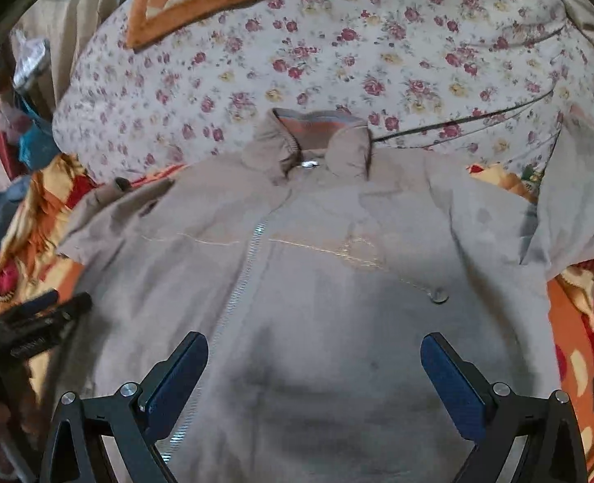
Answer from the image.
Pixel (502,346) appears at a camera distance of 10.4 centimeters.
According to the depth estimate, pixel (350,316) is 14.9 centimeters from the camera.
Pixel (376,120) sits 29.5 centimeters from the camera.
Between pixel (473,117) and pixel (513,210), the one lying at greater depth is pixel (473,117).
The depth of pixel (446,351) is 8.0 centimeters.
